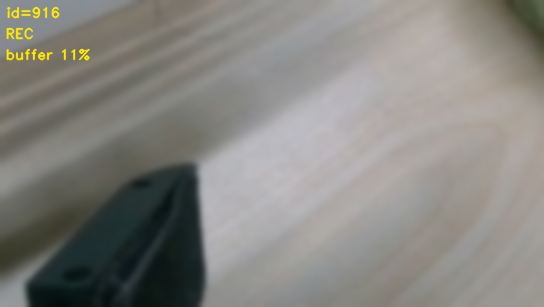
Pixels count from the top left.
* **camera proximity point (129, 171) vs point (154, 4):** Point (129, 171)
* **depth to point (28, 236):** 12.0 cm
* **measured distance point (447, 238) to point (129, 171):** 7.0 cm
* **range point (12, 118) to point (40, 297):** 7.7 cm
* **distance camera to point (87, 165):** 12.9 cm
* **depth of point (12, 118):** 13.2 cm
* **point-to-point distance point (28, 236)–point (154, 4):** 6.3 cm
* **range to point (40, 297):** 6.4 cm
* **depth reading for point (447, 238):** 13.3 cm
